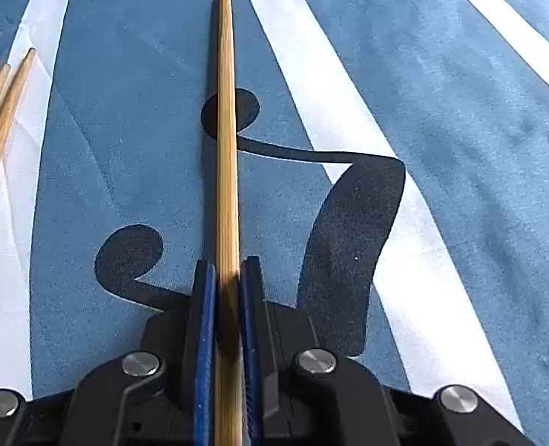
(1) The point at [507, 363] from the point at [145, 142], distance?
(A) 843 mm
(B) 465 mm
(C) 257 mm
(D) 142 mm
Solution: (D)
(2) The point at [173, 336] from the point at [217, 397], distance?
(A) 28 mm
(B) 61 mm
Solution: (A)
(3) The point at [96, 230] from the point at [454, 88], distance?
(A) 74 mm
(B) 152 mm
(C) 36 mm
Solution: (B)
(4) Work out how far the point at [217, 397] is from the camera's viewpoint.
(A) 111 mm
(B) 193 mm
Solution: (A)
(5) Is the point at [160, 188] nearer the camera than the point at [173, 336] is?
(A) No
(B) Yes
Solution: (A)
